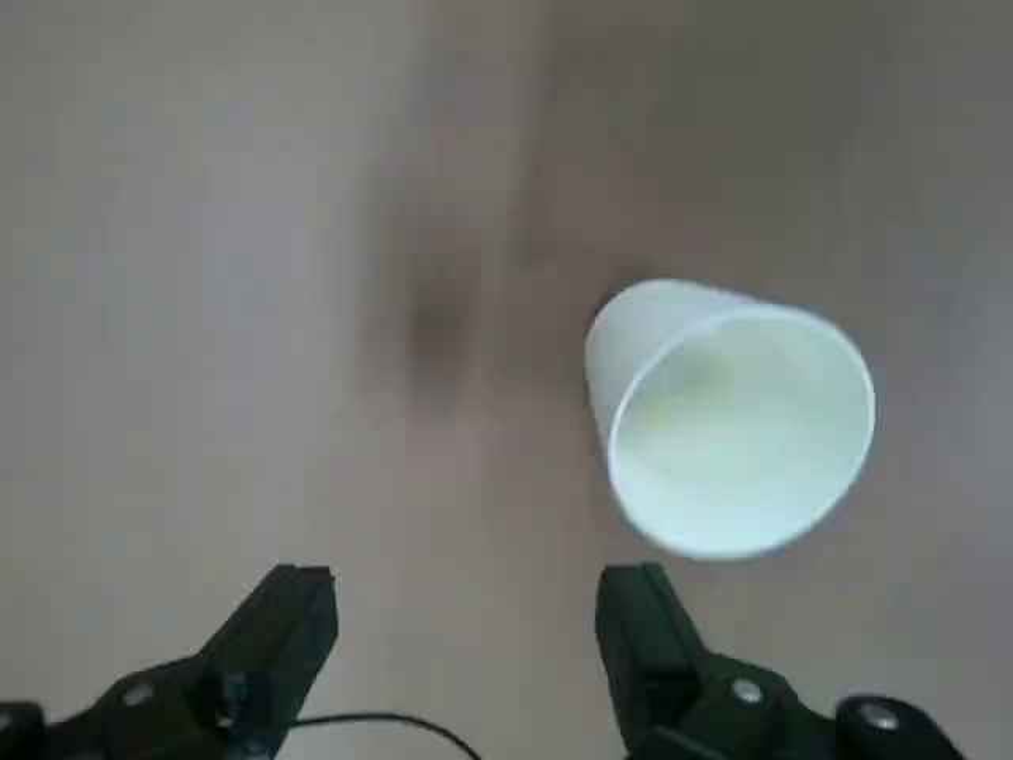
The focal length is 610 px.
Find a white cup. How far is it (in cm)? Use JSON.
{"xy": [730, 418], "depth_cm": 23.0}
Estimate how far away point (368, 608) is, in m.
0.278
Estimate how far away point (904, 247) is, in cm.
23.9
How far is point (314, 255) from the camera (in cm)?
21.8
